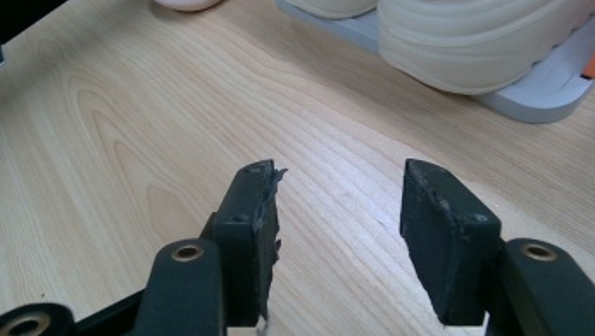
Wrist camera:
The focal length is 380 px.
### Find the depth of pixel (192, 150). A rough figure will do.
10 in, roughly.

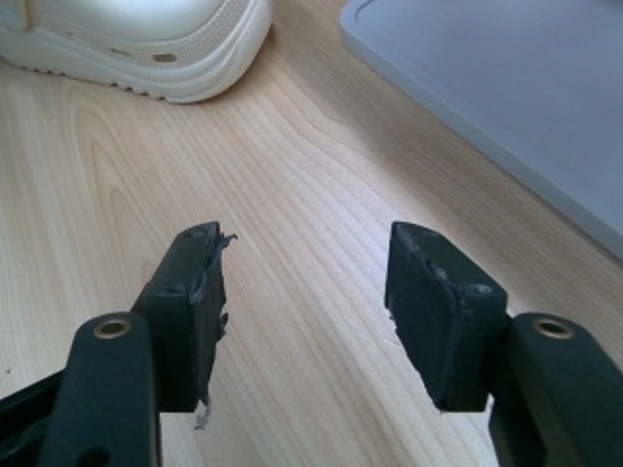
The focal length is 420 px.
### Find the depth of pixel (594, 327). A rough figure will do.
7 in, roughly.

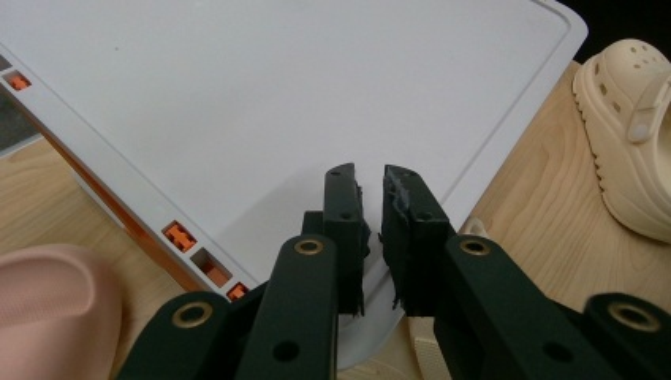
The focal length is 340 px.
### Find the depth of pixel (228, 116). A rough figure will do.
4 in, roughly.

